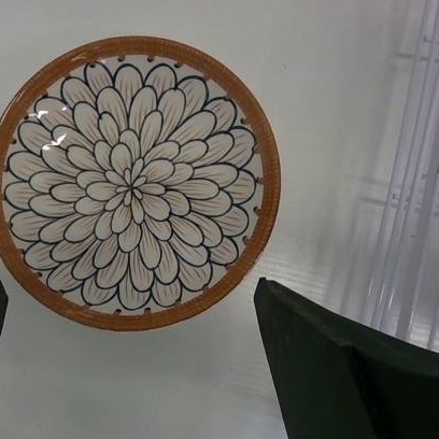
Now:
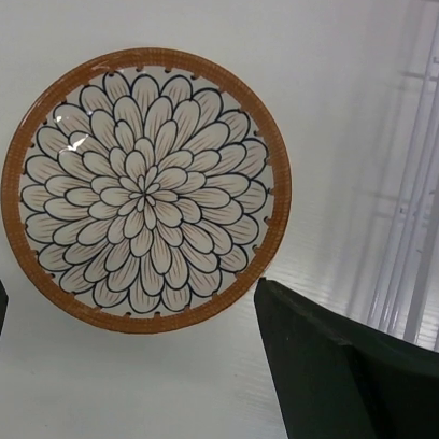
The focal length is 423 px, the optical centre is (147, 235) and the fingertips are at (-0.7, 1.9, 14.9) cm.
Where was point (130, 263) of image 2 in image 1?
[119, 258]
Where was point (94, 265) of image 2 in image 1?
[82, 262]
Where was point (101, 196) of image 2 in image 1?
[87, 191]
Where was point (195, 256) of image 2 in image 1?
[184, 249]
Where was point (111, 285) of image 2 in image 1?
[100, 282]
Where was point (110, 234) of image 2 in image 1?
[97, 229]
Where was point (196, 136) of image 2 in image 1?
[182, 126]
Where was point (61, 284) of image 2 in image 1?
[49, 283]
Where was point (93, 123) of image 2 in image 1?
[75, 116]
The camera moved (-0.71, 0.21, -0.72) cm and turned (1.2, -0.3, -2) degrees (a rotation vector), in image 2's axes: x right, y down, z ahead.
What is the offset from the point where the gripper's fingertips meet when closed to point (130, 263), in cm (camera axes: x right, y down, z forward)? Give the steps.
In image 1: (119, 258)
Lens distortion: small
With the camera's turn undone = (119, 258) rotated by (-1.2, 0.3, 2) degrees = (120, 266)
Disparity in x = 120 − 130 = -10 px
Pixels from centre = 120 − 147 = -27 px
Depth = (focal length × move right − pixels from centre × move ahead) ÷ disparity = (423 × (-0.71) − (-27) × (-0.72)) ÷ (-10) = (-300.33 − 19.44) ÷ (-10) = -319.77 ÷ (-10) = 32.0 cm
Right of the camera = (x − centre x) × depth ÷ focal length = (130 − 147) × 32.0 ÷ 423 = -1.3 cm
Down from the camera = (y − centre y) × depth ÷ focal length = (263 − 235) × 32.0 ÷ 423 = 2.1 cm
From the fingertips = (right, down, depth) − fingertips = (-1.3, 2.1, 32.0) − (-0.7, 1.9, 14.9) = (-0.6, 0.2, 17.1) cm
Is that point where the fingertips would close? no
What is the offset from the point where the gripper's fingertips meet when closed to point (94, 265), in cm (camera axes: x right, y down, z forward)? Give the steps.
In image 1: (82, 262)
Lens distortion: small
With the camera's turn undone = (82, 262) rotated by (-1.2, 0.3, 2) degrees = (83, 269)
Disparity in x = 83 − 94 = -11 px
Pixels from centre = 83 − 147 = -64 px
Depth = (focal length × move right − pixels from centre × move ahead) ÷ disparity = (423 × (-0.71) − (-64) × (-0.72)) ÷ (-11) = (-300.33 − 46.08) ÷ (-11) = -346.41 ÷ (-11) = 31.5 cm
Right of the camera = (x − centre x) × depth ÷ focal length = (94 − 147) × 31.5 ÷ 423 = -3.9 cm
Down from the camera = (y − centre y) × depth ÷ focal length = (265 − 235) × 31.5 ÷ 423 = 2.2 cm
From the fingertips = (right, down, depth) − fingertips = (-3.9, 2.2, 31.5) − (-0.7, 1.9, 14.9) = (-3.2, 0.3, 16.6) cm
Is that point where the fingertips would close? no
